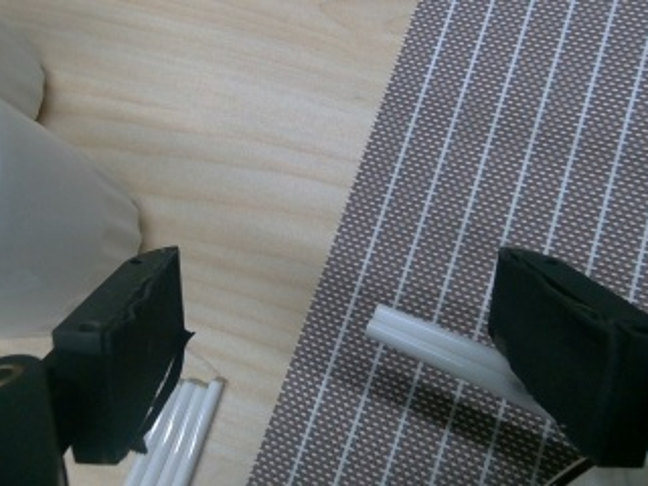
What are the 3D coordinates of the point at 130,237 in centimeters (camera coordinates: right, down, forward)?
(-6.3, -0.2, 13.9)

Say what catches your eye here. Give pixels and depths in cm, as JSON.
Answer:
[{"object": "striped placemat", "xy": [578, 130], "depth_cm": 14.6}]

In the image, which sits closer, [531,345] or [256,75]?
[531,345]

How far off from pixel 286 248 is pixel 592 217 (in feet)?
0.314

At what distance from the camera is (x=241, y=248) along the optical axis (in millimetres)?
148

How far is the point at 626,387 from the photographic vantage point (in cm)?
6.6

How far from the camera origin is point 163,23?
0.559ft

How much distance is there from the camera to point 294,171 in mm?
152

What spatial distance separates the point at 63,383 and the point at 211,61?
0.446 ft

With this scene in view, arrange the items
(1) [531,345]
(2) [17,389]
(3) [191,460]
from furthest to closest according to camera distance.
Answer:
(3) [191,460] > (1) [531,345] > (2) [17,389]

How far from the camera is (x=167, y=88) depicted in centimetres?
16.4

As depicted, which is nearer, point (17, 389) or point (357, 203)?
point (17, 389)

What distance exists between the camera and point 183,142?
0.158 m

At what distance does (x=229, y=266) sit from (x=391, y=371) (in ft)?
0.203

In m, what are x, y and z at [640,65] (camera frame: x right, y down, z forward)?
(0.102, -0.058, 0.148)

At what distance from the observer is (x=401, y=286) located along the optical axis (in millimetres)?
140

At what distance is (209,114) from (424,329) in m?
0.107

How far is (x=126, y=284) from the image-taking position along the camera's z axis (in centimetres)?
7.6
